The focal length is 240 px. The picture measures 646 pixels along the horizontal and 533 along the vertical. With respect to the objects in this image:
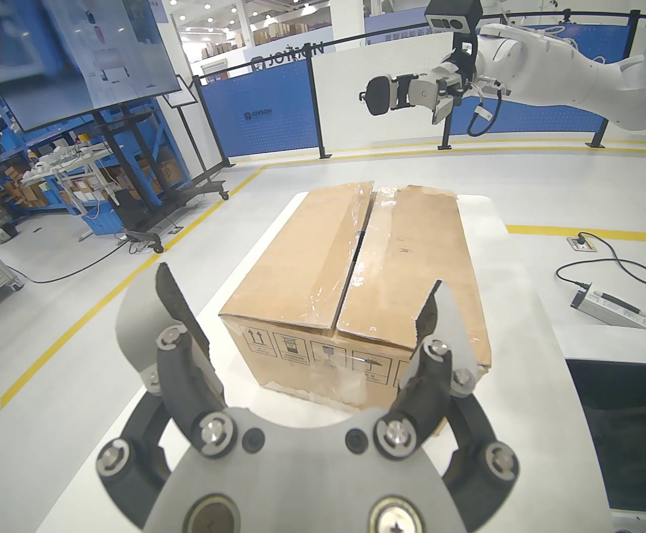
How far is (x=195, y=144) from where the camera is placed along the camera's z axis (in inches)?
109.98

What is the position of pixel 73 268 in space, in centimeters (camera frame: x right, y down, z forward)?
(-206.5, -2.2, 200.3)

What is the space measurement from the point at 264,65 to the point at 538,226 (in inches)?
121.94

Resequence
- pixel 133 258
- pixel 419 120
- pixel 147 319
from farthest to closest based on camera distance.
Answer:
pixel 419 120, pixel 133 258, pixel 147 319

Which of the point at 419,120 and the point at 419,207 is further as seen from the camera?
the point at 419,120

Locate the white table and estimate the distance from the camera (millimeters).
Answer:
(508,313), 372 millimeters

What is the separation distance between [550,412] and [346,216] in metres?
0.352

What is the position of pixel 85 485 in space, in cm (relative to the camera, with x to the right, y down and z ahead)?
(-28.2, 27.1, 26.6)

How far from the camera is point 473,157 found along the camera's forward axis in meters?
2.423

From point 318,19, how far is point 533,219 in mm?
4475

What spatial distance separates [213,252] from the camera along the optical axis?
71.99 inches

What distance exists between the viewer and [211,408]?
65 millimetres

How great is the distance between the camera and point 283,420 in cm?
30.7

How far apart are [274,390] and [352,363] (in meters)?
0.169

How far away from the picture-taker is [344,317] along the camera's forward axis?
0.222 metres

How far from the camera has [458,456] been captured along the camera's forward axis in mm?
67

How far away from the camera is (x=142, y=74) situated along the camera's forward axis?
69.21 inches

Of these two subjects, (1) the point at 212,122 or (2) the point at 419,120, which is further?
(1) the point at 212,122
